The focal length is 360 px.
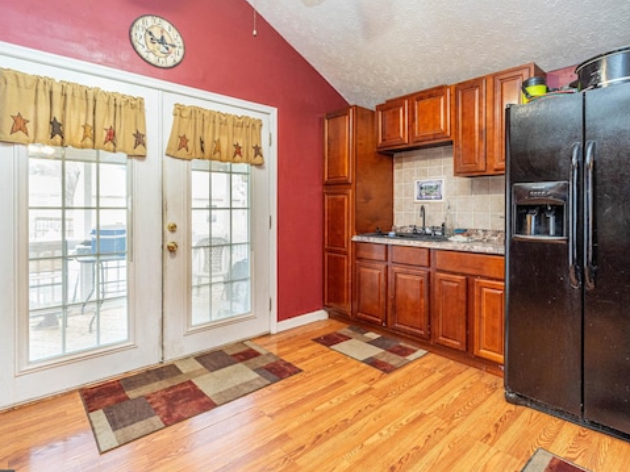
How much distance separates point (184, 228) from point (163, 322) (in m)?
0.73

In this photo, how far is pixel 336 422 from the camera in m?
2.01

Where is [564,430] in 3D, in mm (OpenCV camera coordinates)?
(1329, 1028, 1835)

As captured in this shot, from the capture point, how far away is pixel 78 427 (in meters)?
2.08

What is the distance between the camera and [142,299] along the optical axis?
2731 millimetres

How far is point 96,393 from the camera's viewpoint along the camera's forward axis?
2434 mm

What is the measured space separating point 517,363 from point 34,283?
295 cm

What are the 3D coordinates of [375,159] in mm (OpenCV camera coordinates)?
(635, -789, 3595)

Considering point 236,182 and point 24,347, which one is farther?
point 236,182

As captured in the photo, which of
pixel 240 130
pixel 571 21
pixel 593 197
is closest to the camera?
pixel 593 197

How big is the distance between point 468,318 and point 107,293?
2548 mm

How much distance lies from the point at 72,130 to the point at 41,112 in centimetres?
17

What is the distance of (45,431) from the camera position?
6.76 feet

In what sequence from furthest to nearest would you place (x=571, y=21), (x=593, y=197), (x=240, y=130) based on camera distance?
(x=240, y=130) > (x=571, y=21) > (x=593, y=197)

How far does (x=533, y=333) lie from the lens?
197cm

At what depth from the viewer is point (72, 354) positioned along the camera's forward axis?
2.49m

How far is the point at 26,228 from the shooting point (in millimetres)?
2292

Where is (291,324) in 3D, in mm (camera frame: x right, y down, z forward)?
(-211, 847, 3547)

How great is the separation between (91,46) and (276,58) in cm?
149

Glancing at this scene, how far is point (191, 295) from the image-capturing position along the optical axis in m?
2.96

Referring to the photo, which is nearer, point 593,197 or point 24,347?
point 593,197

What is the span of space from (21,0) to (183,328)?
2.33 metres
